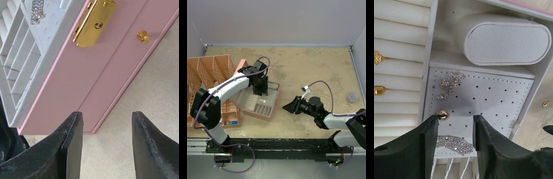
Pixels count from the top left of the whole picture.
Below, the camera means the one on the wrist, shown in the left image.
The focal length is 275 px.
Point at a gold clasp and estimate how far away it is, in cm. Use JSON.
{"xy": [94, 21], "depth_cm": 17.1}
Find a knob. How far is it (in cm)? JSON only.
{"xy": [143, 36], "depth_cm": 20.2}
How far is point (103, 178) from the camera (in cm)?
25.6
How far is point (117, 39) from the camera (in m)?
0.196
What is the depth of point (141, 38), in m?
0.204
